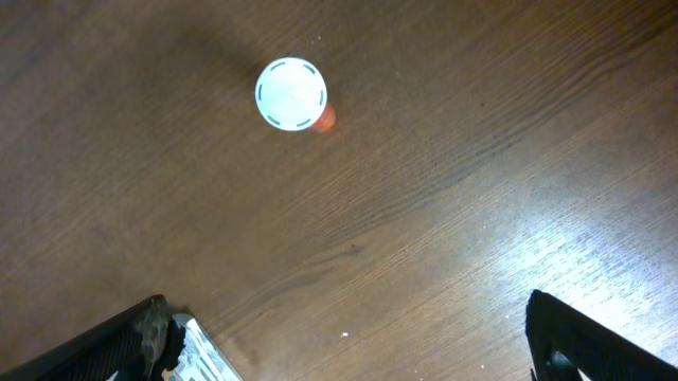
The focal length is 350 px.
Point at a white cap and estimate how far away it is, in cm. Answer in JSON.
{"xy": [290, 91], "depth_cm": 16.5}
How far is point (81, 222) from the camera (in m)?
0.33
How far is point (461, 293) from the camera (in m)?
0.32
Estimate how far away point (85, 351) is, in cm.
6.3
